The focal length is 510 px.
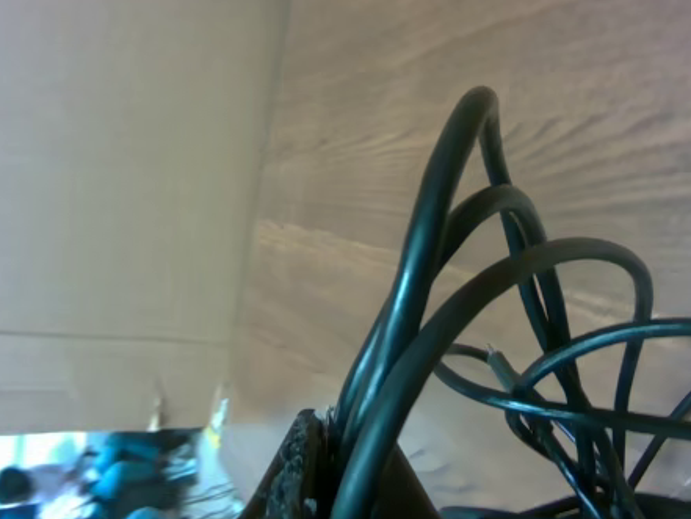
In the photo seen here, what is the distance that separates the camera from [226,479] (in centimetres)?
83.7

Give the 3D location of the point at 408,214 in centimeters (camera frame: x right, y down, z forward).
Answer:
(6.2, -4.5, 50.4)

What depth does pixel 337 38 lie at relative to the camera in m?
0.680

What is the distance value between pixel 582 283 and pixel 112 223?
664 mm

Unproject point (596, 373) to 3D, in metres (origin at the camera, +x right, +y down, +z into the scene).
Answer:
(0.159, 0.073, 0.320)

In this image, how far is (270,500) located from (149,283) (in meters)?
0.795

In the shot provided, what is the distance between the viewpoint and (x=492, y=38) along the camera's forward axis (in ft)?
1.413

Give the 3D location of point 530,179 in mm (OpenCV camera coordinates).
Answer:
(140, -61, 381)

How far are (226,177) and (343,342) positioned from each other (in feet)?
1.307

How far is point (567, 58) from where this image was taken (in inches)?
14.29

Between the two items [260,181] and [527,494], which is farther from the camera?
[260,181]

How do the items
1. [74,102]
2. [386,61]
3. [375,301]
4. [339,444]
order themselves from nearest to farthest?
[339,444], [375,301], [386,61], [74,102]

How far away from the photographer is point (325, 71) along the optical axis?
2.300 ft

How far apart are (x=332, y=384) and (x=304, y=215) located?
238 mm

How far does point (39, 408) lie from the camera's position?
74.5 centimetres

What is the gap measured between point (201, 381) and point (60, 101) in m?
0.480

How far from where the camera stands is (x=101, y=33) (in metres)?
0.717

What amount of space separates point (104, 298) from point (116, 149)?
223 millimetres

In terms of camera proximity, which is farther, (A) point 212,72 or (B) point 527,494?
(A) point 212,72

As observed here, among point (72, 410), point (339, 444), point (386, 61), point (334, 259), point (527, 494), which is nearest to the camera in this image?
point (339, 444)

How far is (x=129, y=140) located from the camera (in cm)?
75.6

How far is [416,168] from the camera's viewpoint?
19.79 inches

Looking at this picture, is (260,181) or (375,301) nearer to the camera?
(375,301)
